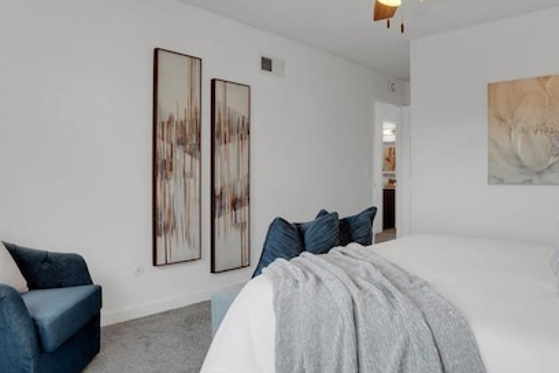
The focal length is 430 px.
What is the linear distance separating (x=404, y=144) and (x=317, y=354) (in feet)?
17.7

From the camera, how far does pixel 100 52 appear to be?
130 inches

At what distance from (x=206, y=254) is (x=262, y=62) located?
200 centimetres

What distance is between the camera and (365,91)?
5708mm

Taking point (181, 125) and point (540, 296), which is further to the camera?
point (181, 125)

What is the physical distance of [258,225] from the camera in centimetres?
446

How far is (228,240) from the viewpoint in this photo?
4.12m

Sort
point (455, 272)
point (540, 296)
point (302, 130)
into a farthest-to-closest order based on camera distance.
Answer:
point (302, 130) → point (455, 272) → point (540, 296)

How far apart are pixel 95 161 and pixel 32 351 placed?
1.59 meters

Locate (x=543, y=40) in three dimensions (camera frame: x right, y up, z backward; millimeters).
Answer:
(2366, 1308, -3551)

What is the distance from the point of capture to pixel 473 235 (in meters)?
4.02

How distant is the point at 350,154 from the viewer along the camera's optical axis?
18.0ft

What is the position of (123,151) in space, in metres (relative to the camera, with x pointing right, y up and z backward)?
(-1.18, 0.27, -3.44)

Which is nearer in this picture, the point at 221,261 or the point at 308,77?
the point at 221,261

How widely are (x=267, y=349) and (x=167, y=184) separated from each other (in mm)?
2382

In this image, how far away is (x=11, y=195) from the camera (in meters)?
2.93

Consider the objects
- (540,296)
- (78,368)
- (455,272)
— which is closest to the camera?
(540,296)

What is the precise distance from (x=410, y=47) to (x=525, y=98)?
142cm

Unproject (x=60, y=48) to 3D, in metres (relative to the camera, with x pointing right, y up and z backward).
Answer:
(-1.50, 0.96, -3.12)

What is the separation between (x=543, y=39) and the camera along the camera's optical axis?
3551 mm

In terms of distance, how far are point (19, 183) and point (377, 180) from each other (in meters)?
4.41

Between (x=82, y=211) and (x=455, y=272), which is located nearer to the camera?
(x=455, y=272)

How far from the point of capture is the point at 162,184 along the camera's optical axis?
142 inches
